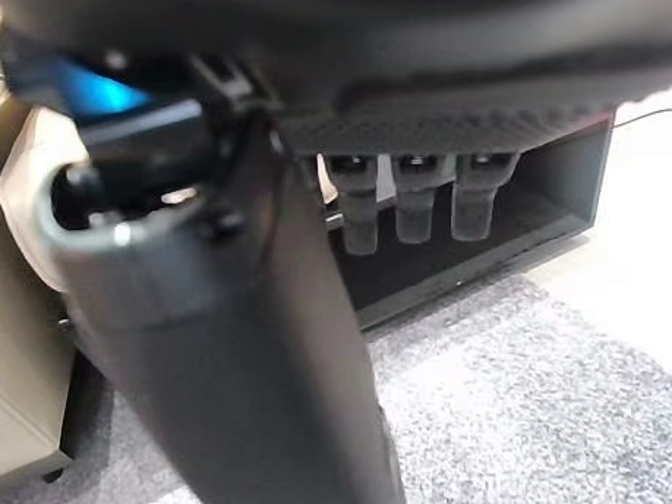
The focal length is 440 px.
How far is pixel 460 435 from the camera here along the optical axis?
1.488ft

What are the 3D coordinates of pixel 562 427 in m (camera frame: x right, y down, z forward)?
(0.237, 0.183, 0.433)

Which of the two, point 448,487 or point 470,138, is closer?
point 470,138

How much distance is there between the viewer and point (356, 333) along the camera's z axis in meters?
0.08

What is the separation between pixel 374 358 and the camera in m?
0.56

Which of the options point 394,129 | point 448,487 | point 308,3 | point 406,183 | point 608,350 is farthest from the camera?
point 608,350

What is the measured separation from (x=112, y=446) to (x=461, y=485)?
0.42 metres

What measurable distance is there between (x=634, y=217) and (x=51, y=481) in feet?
2.89

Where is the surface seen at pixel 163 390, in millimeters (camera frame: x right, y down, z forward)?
(-24, 20, 64)

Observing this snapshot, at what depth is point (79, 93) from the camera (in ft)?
0.19

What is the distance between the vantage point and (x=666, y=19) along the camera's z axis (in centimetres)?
5.1

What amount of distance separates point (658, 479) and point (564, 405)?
0.339ft

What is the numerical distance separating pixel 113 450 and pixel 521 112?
624 mm

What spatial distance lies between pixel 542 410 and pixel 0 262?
589 mm

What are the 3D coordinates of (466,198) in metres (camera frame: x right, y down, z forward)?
(0.041, -0.017, 0.135)

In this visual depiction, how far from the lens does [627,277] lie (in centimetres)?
57.4

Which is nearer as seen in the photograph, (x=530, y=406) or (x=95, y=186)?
(x=95, y=186)

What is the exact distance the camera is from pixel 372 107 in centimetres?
6.2

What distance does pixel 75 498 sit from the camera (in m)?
0.51

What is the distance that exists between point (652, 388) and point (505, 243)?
10.28 inches

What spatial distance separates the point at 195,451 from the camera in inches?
2.78

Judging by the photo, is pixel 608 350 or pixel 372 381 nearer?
pixel 372 381

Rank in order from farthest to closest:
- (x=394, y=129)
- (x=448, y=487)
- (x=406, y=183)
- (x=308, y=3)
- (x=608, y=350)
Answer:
1. (x=608, y=350)
2. (x=448, y=487)
3. (x=406, y=183)
4. (x=394, y=129)
5. (x=308, y=3)
